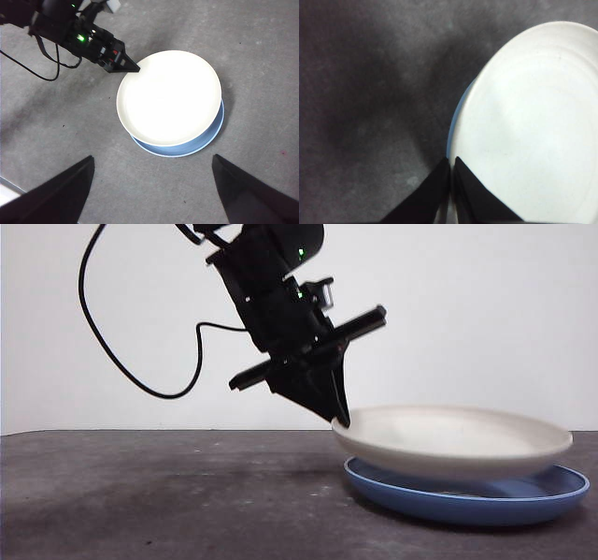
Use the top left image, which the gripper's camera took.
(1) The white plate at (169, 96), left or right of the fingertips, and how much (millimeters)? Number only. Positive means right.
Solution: +32
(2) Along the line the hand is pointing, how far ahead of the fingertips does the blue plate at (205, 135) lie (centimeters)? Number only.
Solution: 24.7
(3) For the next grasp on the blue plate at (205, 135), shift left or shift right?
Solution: right
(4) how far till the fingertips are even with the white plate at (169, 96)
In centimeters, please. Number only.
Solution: 30.1
